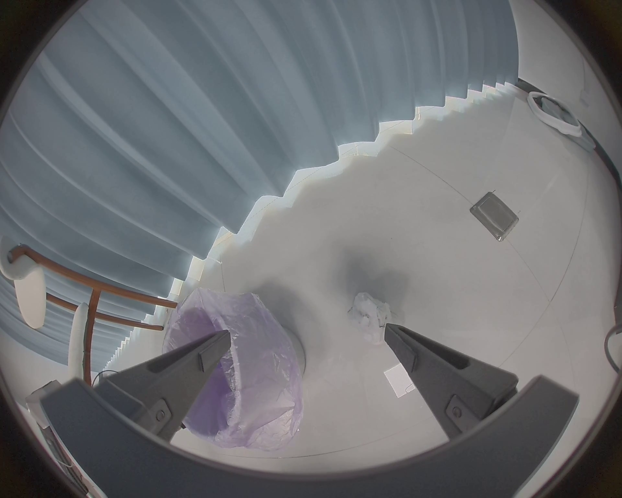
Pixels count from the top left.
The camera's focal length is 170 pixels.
Let me know whether point (188, 196) is farther from the camera than 7 inches.
=> Yep.
Find the difference in distance from the camera, point (424, 176) versus point (420, 244). (Unit: inches) Number only.
=> 2.5
Is point (342, 307) set back farther from the camera than point (397, 119)?
=> Nope.
Compare point (254, 183) with point (315, 125): which one is closer to the camera?
=> point (315, 125)
